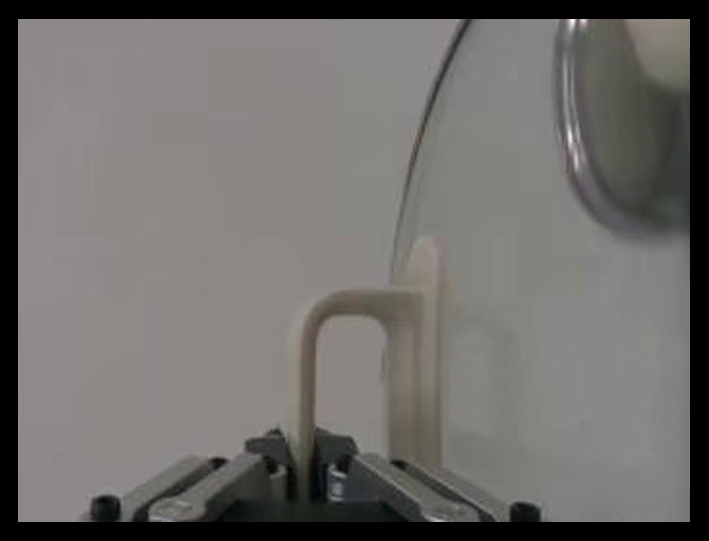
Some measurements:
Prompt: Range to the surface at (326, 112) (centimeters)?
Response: 60.1 cm.

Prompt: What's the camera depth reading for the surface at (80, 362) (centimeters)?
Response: 57.1 cm.

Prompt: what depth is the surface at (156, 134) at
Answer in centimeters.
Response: 59.7 cm.

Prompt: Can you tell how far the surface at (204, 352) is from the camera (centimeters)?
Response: 57.2 cm.

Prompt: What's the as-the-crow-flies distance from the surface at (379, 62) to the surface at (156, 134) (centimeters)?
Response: 22.1 cm.

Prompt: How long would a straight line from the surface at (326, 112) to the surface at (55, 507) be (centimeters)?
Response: 44.5 cm.

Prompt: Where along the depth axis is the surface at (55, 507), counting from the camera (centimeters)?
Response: 55.3 cm.

